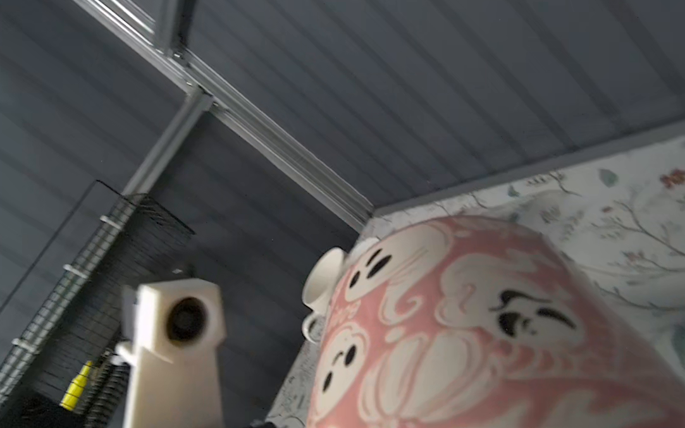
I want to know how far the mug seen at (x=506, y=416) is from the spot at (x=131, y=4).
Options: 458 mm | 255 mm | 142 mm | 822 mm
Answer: 822 mm
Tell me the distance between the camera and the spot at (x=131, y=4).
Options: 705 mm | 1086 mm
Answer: 705 mm
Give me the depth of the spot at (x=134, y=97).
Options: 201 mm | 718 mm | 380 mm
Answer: 718 mm
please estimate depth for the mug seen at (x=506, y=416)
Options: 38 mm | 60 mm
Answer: 60 mm
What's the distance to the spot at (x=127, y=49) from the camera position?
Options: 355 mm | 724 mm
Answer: 724 mm
